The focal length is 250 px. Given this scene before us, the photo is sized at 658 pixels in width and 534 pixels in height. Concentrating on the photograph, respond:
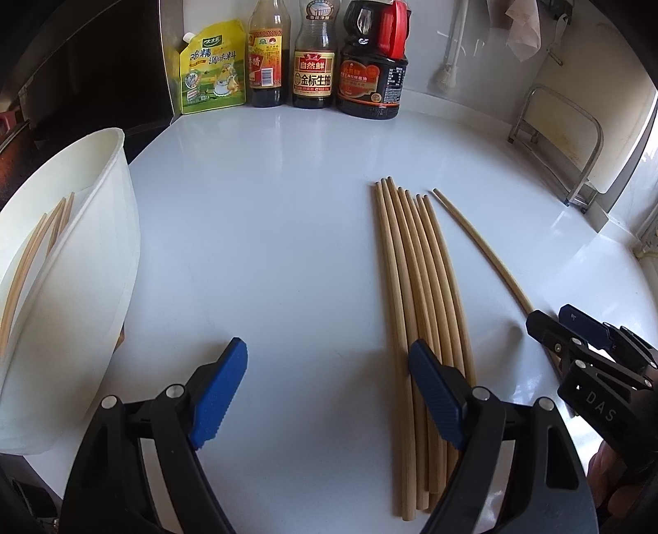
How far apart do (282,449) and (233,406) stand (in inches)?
1.24

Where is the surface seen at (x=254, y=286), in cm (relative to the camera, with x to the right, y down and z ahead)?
(-4.4, 0.7, 14.5)

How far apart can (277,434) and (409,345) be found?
8.2cm

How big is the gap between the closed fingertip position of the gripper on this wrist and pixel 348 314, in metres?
0.020

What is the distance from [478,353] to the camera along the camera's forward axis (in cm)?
12.8

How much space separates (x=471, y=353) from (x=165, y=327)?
0.591 feet

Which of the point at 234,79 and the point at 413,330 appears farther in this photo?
the point at 234,79

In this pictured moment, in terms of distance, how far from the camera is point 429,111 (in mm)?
374

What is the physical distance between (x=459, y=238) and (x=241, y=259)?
165mm

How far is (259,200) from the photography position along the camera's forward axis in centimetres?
19.0

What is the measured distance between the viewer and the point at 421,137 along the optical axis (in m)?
0.297

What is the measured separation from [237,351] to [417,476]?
0.106m

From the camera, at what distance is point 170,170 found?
218 millimetres

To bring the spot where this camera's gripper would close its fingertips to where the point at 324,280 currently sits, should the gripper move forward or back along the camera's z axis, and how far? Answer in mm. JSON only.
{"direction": "forward", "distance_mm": 20}

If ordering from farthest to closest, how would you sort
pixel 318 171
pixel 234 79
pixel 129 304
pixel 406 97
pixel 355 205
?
pixel 406 97 → pixel 234 79 → pixel 318 171 → pixel 355 205 → pixel 129 304

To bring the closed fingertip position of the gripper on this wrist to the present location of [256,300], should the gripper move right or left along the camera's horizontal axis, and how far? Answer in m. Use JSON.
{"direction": "left", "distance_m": 0.041}

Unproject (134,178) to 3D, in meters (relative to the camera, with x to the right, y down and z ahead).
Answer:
(-0.227, -0.114, 0.213)

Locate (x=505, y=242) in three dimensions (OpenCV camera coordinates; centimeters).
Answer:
(16.1, -3.0, 18.7)

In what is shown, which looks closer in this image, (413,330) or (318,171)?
(413,330)

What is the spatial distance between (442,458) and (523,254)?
0.190 meters

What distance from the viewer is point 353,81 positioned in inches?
10.89

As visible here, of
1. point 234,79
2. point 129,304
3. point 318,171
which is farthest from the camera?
point 234,79

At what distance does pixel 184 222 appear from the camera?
173 mm

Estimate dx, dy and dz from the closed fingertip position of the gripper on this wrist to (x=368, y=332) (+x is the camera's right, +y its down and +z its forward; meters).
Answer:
(0.022, -0.004, 0.003)

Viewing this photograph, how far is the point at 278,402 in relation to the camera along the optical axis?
0.356 feet

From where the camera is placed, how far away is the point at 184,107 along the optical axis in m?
0.324

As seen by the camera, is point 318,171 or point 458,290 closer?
point 458,290
